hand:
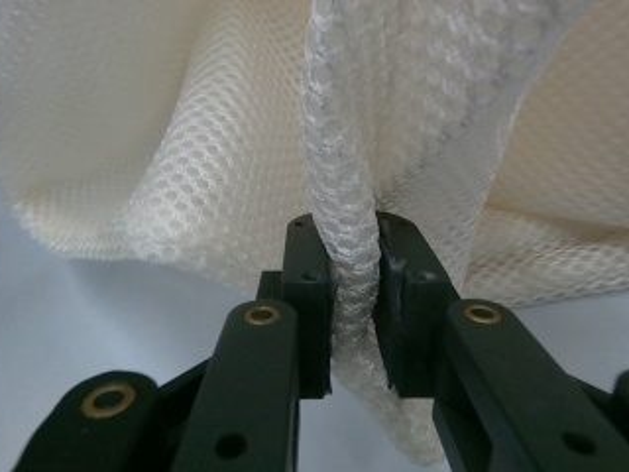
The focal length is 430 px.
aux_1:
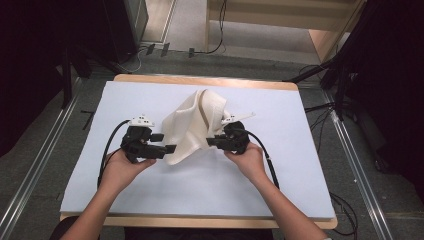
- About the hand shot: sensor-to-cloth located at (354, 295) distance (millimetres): 94
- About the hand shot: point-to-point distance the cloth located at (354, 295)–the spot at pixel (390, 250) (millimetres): 13
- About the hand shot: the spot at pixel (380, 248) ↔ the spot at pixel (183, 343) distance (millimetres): 125
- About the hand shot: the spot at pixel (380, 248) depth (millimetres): 95
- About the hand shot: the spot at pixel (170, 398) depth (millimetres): 66
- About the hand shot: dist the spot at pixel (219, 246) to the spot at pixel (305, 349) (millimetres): 57
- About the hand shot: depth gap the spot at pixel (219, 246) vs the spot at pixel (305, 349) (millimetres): 47
